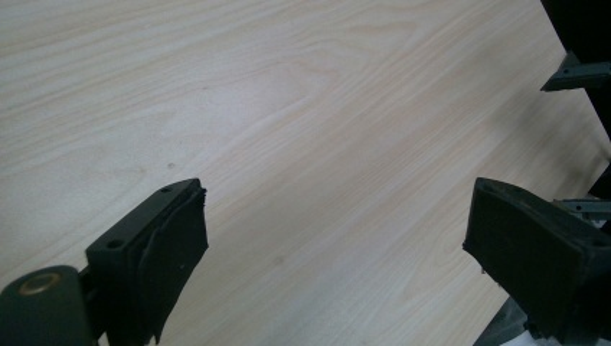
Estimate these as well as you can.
I want to know how far the point at (306, 167) is from the camera. Roughly is fine. Say it as you would aloud.
twenty-one centimetres
Is the distance from the camera to the point at (518, 16) smaller than the distance from the camera to the point at (179, 88)? Answer yes or no.
no
Please report the distance between the lens and the point at (144, 103). Roughly is fine. Say it as you would aloud.
seventeen centimetres
What distance is there between the point at (518, 16) and the point at (528, 13)? Roughly is fine. Say it as you would aloud.
two centimetres
How far is the point at (528, 13) from where the picture was taken? Roughly is fine. Say it as you would aloud.
thirty-two centimetres
I need to know which is nearer the camera, the point at (587, 307) or the point at (222, 221).
the point at (587, 307)
